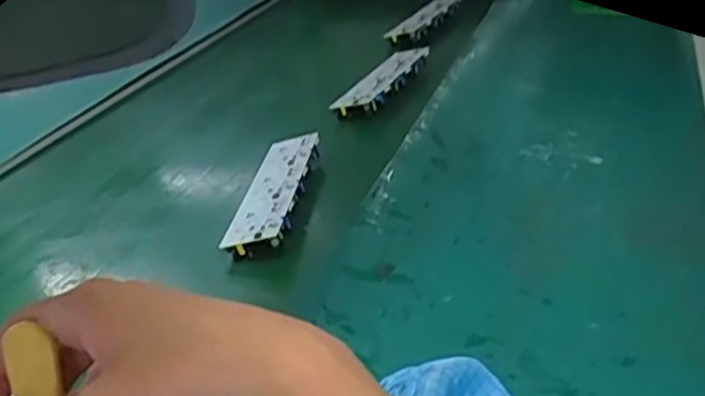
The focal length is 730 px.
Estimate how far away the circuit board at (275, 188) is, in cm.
81.3
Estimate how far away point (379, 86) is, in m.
1.07
